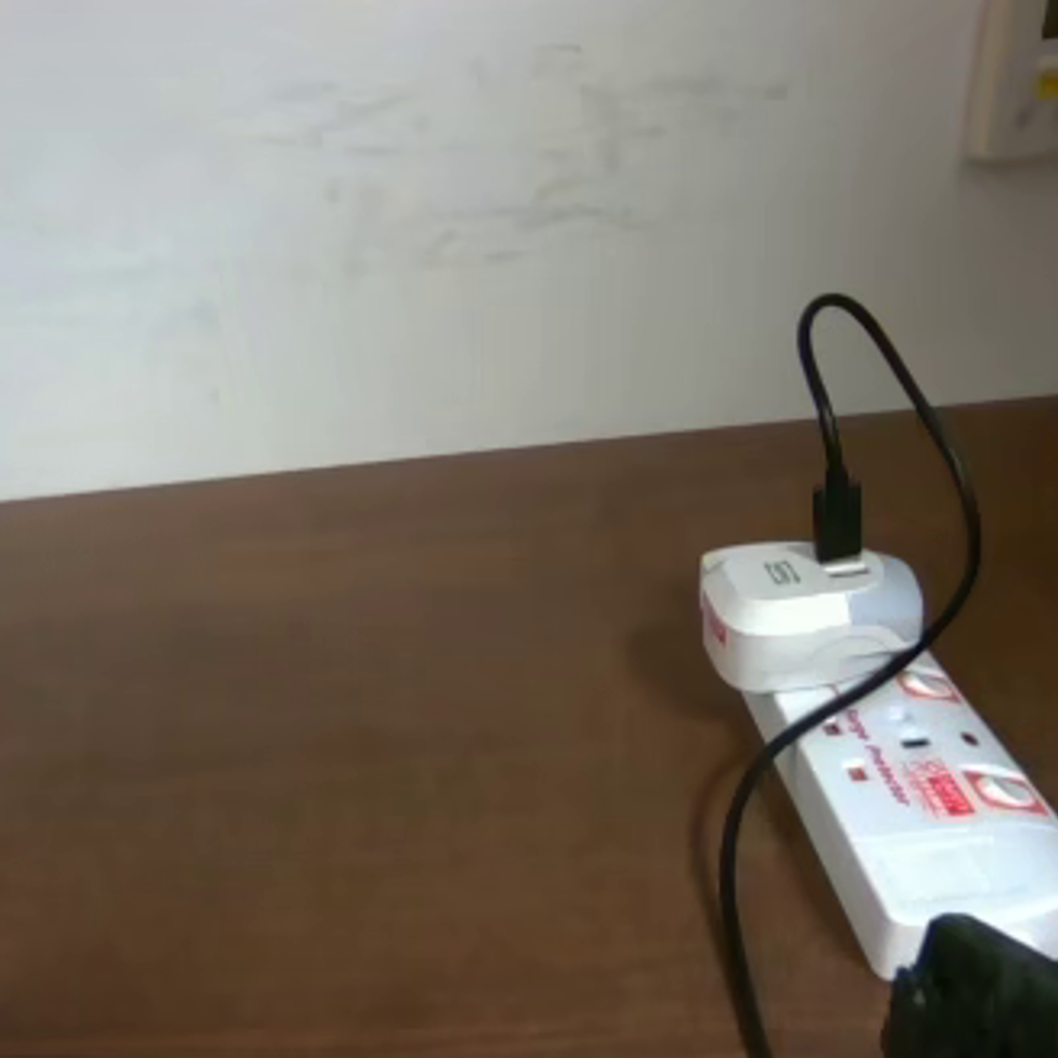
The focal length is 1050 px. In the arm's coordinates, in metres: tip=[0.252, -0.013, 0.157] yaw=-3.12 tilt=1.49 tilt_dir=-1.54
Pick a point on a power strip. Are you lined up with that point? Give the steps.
Power strip: at (937, 833)
Where the gripper would land, going straight down: below the picture
Offset right in the picture ≈ 0.130 m
Offset up in the picture ≈ 0.154 m
Picture right, in the arm's axes = (cos(yaw), sin(yaw)) = (cos(-3.12), sin(-3.12)) = (-1.000, -0.022)
Picture up, in the arm's axes = (-sin(yaw), cos(yaw)) = (0.022, -1.000)
Move = offset right × picture right + offset up × picture up = 0.130 × (-1.000, -0.022) + 0.154 × (0.022, -1.000) = (-0.127, -0.157) m
Target = tip + move = (0.252, -0.013) + (-0.127, -0.157) = (0.125, -0.170) m
Distance to move = √((-0.127)² + (-0.157)²) = 0.202 m
Lined up (within 0.02 m)? 0.202 ≥ 0.02, so no
